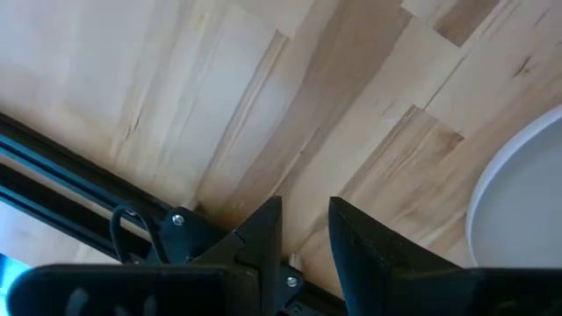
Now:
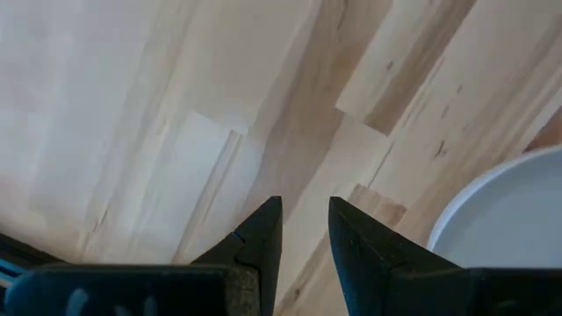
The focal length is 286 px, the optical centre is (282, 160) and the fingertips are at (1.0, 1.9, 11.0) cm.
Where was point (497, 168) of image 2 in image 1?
out of view
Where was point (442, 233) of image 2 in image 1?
[501, 170]
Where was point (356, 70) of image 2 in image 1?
out of view
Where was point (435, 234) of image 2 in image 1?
[491, 170]
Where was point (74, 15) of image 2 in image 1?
out of view
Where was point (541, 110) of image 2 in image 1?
out of view
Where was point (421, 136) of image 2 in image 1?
[502, 49]
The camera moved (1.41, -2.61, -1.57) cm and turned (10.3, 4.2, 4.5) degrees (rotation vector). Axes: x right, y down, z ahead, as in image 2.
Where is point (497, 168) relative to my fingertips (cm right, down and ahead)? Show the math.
Same point in image 1: out of view, so can't triangulate
Depth ~ 19.5 cm
Right of the camera ~ 14.9 cm
Down from the camera ~ 0.5 cm
From the fingertips = (right, down, depth) - fingertips = (14.9, 0.5, 19.5) - (1.0, 1.9, 11.0) = (13.9, -1.4, 8.5) cm
Between the fingers? no
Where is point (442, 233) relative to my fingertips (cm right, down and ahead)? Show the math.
Same point in image 1: (501, 170)
Lens distortion: small
Without the rotation = (501, 170) rotated by (-10.3, -4.2, -4.5) degrees = (475, 204)
Disparity in x = 475 - 442 = 33 px
Pixels from centre = 475 - 282 = 193 px
Depth = (focal length * move right - pixels from centre * move ahead) / disparity = (286 * 1.41 - 193 * (-1.57)) / 33 = (403.26 - (-303.01)) / 33 = 706.27 / 33 = 21.4 cm
Right of the camera = (x - centre x) * depth / focal length = (442 - 282) * 21.4 / 286 = 12.0 cm
Down from the camera = (y - centre y) * depth / focal length = (233 - 160) * 21.4 / 286 = 5.5 cm
From the fingertips = (right, down, depth) - fingertips = (12.0, 5.5, 21.4) - (1.0, 1.9, 11.0) = (11.0, 3.6, 10.4) cm
Between the fingers? no
